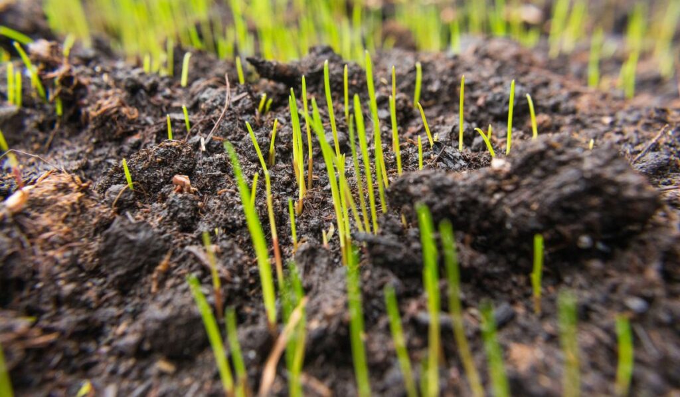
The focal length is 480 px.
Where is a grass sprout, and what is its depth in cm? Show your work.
Pixel: (255, 239)
Endpoints: (228, 142), (273, 328)
Size in pixels = √((273 − 228)² + (328 − 142)²) = 191 px
Physical size ≈ 3.4 cm
Distance = focal length × physical size ÷ size in pixels = 480 × 3.4 ÷ 191 = 8.5 cm
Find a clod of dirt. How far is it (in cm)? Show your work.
Pixel: (537, 197)
Endpoints: (390, 199), (657, 195)
Size in pixels = √((657 − 390)² + (199 − 195)²) = 267 px
Physical size ≈ 5.1 cm
Distance = focal length × physical size ÷ size in pixels = 480 × 5.1 ÷ 267 = 9.2 cm
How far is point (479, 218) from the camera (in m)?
0.09
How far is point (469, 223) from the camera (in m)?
0.10
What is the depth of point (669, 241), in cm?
8.6
